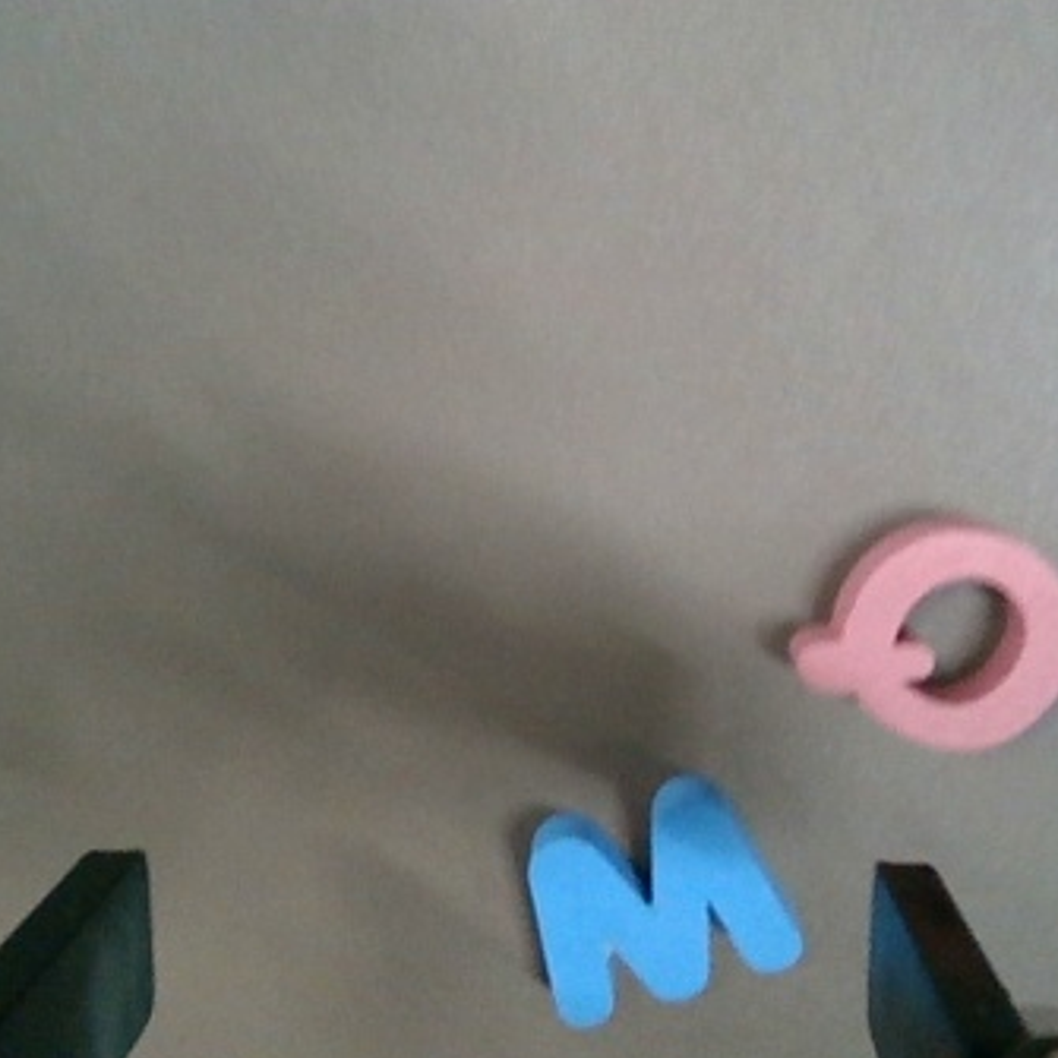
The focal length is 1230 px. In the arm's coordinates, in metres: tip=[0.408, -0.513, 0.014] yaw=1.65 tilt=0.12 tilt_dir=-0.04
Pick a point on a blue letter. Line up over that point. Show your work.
Blue letter: at (592, 904)
Going straight down, the gripper lands at: (523, 850)
Offset right in the image ≈ 0.010 m
Offset up in the image ≈ -0.008 m
Image right, in the arm's axes = (cos(yaw), sin(yaw)) = (cos(1.65), sin(1.65)) = (-0.079, 0.997)
Image up, in the arm's axes = (-sin(yaw), cos(yaw)) = (-0.997, -0.079)
Move = offset right · image right + offset up · image up = 0.010 · (-0.079, 0.997) + (-0.008) · (-0.997, -0.079) = (0.007, 0.011) m
Goal = tip + move = (0.408, -0.513) + (0.007, 0.011) = (0.415, -0.502) m
Length of the move = √(0.007² + 0.011²) = 0.013 m
Lined up to begin with (within 0.02 m)? 0.013 < 0.02, so yes
